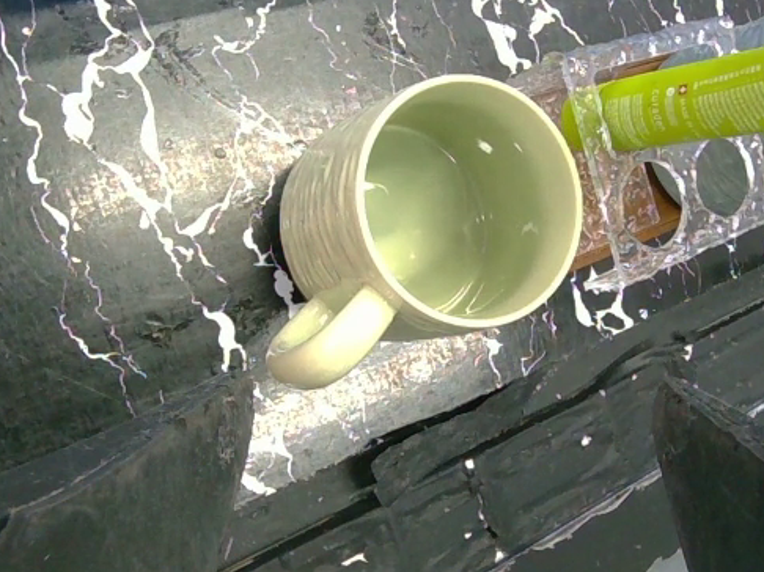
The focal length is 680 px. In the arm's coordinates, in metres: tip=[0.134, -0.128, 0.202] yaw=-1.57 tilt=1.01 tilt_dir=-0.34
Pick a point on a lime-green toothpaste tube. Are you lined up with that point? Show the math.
Lime-green toothpaste tube: at (730, 96)
Where the gripper would land, going straight down: (328, 370)
Error right in the image ≈ 0.124 m
Error up in the image ≈ 0.096 m
Image right, in the arm's axes = (cos(yaw), sin(yaw)) = (cos(-1.57), sin(-1.57)) = (0.001, -1.000)
Image up, in the arm's axes = (-sin(yaw), cos(yaw)) = (1.000, 0.001)
Move = error right × image right + error up × image up = 0.124 × (0.001, -1.000) + 0.096 × (1.000, 0.001) = (0.096, -0.124) m
Goal = tip + move = (0.134, -0.128) + (0.096, -0.124) = (0.230, -0.252) m
Distance to move = √(0.096² + (-0.124)²) = 0.157 m
Lined up (within 0.02 m)? 0.157 ≥ 0.02, so no
